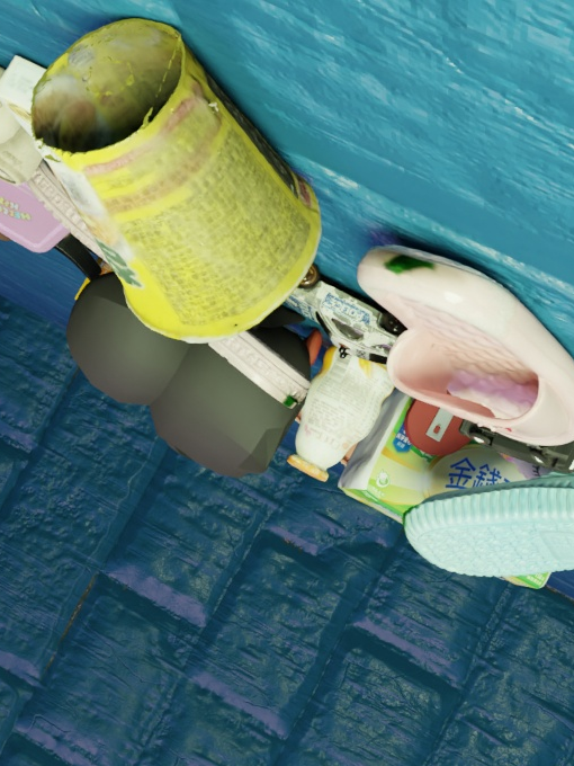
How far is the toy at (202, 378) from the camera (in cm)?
79.3
